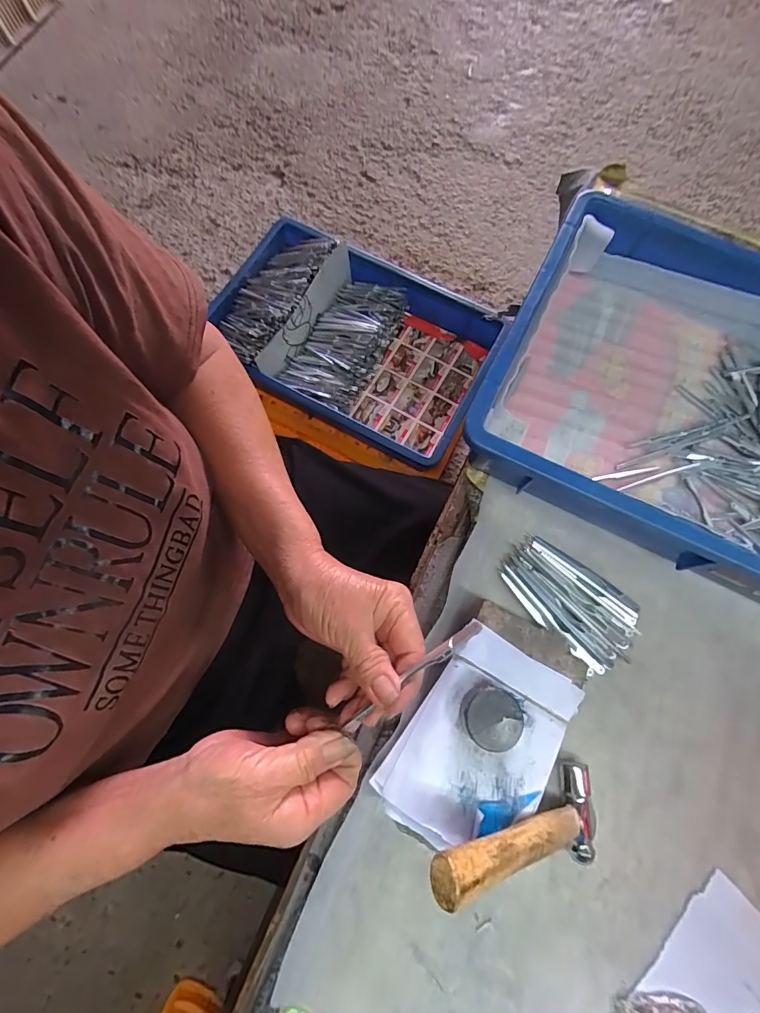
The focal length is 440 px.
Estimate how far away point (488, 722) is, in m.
0.287
